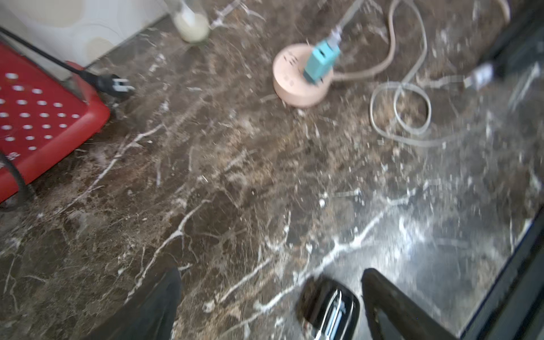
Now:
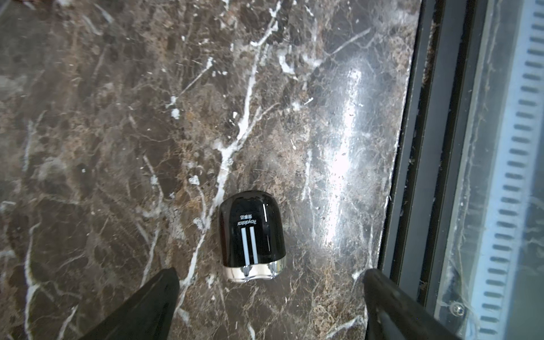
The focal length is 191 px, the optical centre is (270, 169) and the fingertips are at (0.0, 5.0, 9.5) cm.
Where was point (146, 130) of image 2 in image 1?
[300, 199]
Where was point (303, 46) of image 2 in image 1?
[419, 223]
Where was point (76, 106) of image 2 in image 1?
[273, 159]
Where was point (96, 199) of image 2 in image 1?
[248, 213]
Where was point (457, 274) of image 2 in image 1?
out of view
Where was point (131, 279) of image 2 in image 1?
[233, 276]
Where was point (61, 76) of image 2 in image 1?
[275, 142]
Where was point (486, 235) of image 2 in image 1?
out of view
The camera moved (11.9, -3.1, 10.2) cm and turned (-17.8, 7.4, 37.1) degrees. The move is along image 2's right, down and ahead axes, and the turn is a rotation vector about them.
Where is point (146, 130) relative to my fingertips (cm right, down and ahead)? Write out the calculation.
Match in image 1: (300, 199)
Lens distortion: small
With the camera's turn undone = (300, 199) rotated by (17.8, -7.4, -37.1) degrees = (270, 127)
Disparity in x = 270 − 146 = 124 px
Pixels from centre = 270 − 270 = 0 px
Depth = (focal length × move right − pixels from centre × move ahead) ÷ disparity = (191 × 11.9 − 0 × 10.2) ÷ 124 = (2272.9 − 0) ÷ 124 = 2272.9 ÷ 124 = 18.3 cm
Right of the camera ≈ -11.8 cm
Down from the camera ≈ -3.4 cm
From the fingertips = (right, down, depth) − fingertips = (-11.8, -3.4, 18.3) − (0.0, 5.0, 9.5) = (-11.8, -8.4, 8.8) cm
Is that point where the fingertips would close? no
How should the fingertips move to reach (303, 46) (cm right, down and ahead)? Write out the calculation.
Match in image 1: (419, 223)
Lens distortion: small
With the camera's turn undone = (419, 223) rotated by (17.8, -7.4, -37.1) degrees = (372, 77)
Disparity in x = 372 − 303 = 69 px
Pixels from centre = 372 − 270 = 102 px
Depth = (focal length × move right − pixels from centre × move ahead) ÷ disparity = (191 × 11.9 − 102 × 10.2) ÷ 69 = (2272.9 − 1040.4) ÷ 69 = 1232.5 ÷ 69 = 17.9 cm
Right of the camera ≈ 3.2 cm
Down from the camera ≈ -10.8 cm
From the fingertips = (right, down, depth) − fingertips = (3.2, -10.8, 17.9) − (0.0, 5.0, 9.5) = (3.2, -15.8, 8.4) cm
Is that point where the fingertips would close? no
